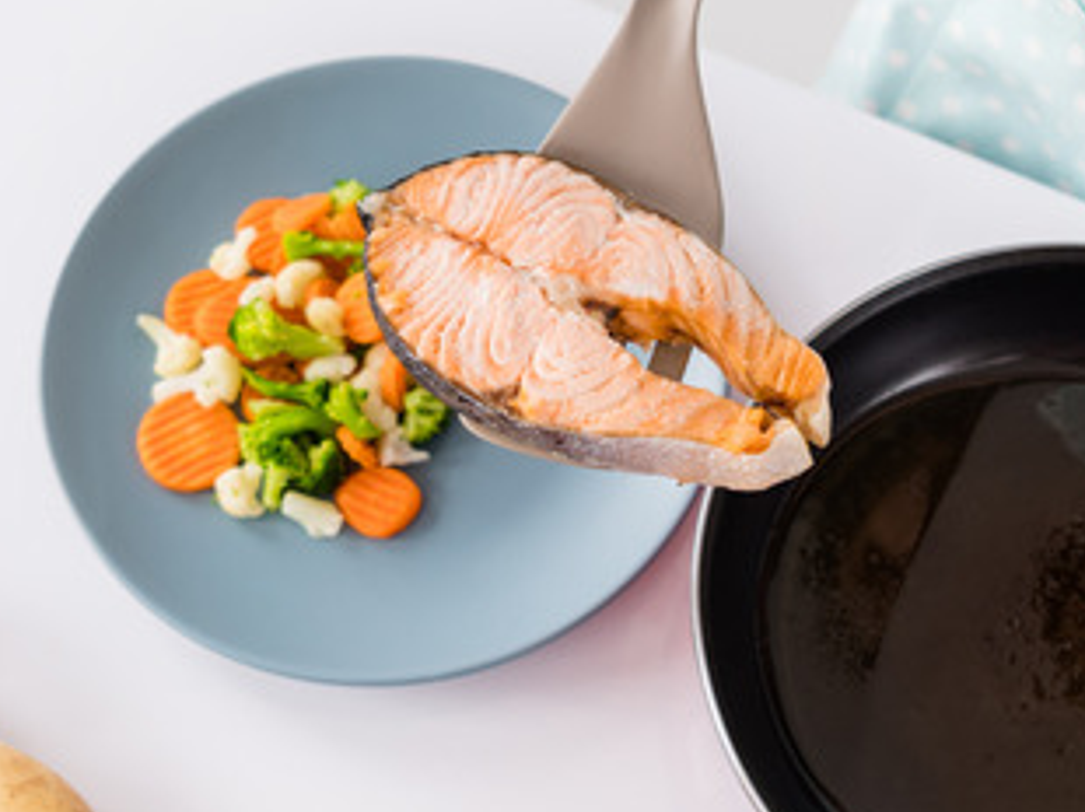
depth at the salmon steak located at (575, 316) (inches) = 26.3
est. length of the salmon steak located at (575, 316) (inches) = 6.8
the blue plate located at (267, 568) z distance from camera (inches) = 28.8
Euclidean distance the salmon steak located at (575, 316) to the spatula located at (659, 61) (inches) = 4.0
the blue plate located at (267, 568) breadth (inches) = 9.1
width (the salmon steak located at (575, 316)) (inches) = 3.6
